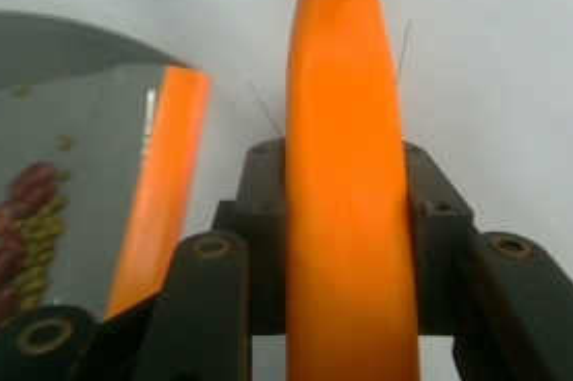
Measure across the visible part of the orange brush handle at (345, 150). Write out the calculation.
True size ≈ 2.2 cm
Opposite edges: (285, 153), (401, 149)
Apparent size = sqrt((401 - 285)^2 + (153 - 149)^2) = 116 px
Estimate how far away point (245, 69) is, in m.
0.181
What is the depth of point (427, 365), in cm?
13.3
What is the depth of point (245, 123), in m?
0.173
